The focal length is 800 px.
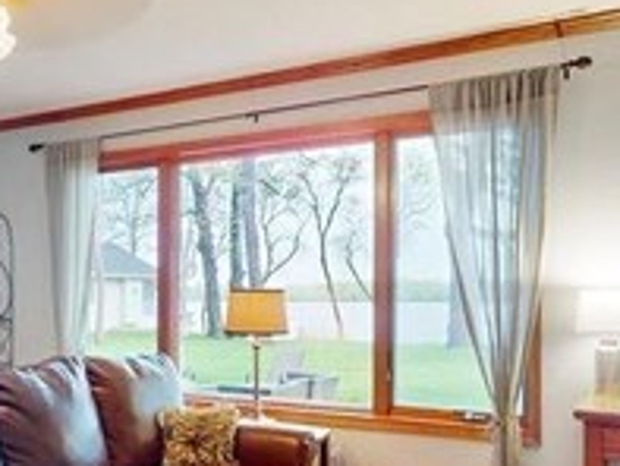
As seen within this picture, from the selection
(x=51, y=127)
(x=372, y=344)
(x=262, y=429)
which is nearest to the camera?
(x=262, y=429)

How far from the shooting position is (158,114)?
492 cm

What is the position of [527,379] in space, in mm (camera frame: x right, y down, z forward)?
(976, 704, 3988)

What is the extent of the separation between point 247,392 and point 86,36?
2.18m

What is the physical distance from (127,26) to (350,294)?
1.84 metres

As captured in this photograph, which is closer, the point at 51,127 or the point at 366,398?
the point at 366,398

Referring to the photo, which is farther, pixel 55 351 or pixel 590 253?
pixel 55 351

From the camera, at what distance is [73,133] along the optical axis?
5194 millimetres

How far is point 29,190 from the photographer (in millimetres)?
5298

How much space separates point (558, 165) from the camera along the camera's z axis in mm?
3996

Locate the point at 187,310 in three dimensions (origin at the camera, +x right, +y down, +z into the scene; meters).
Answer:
(-0.78, 0.48, 4.83)

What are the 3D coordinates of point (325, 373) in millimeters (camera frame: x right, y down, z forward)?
(53, 791, 4526)

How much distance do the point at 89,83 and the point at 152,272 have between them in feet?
3.94

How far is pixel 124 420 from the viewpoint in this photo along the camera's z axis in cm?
332

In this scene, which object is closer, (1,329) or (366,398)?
(366,398)

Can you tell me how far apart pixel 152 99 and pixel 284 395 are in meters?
1.95

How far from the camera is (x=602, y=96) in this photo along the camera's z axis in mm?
3953

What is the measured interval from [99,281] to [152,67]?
4.99 feet

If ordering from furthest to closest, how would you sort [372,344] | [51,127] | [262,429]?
1. [51,127]
2. [372,344]
3. [262,429]

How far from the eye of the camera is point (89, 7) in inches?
134

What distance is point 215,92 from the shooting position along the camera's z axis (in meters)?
4.75

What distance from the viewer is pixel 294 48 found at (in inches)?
164

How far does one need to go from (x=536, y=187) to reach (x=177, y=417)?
6.35 feet
